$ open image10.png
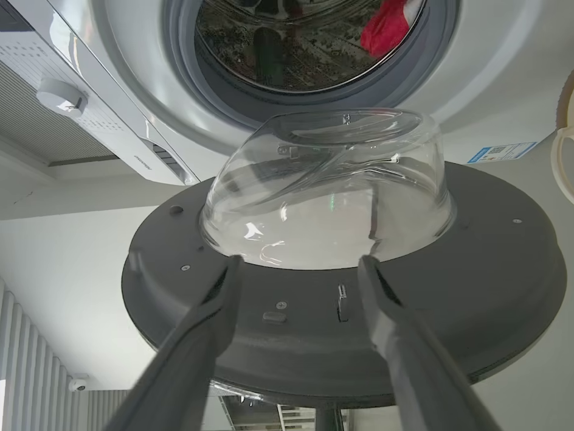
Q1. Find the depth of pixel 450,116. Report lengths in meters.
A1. 0.488 meters

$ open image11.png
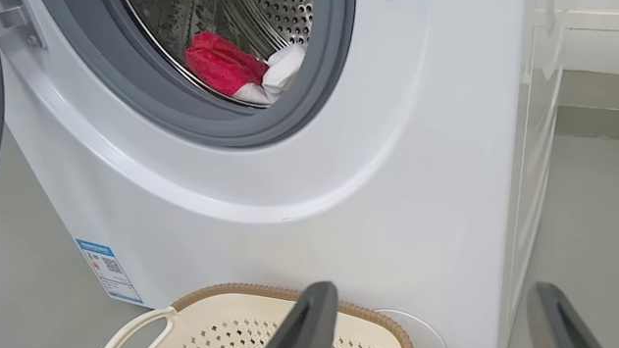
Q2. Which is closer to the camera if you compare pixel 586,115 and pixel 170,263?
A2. pixel 170,263

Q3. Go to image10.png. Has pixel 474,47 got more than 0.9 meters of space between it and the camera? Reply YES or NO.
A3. NO

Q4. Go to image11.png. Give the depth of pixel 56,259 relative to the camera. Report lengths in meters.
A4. 1.011 meters

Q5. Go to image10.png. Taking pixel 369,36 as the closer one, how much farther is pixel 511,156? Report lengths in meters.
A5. 0.160 meters

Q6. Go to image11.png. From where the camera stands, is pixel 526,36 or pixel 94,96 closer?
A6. pixel 526,36

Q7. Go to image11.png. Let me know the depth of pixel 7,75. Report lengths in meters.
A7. 0.637 meters

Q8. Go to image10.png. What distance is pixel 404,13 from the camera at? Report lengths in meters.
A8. 0.431 meters

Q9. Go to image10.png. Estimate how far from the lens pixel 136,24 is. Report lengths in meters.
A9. 0.333 meters

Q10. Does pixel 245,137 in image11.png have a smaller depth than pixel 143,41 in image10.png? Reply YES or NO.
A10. NO

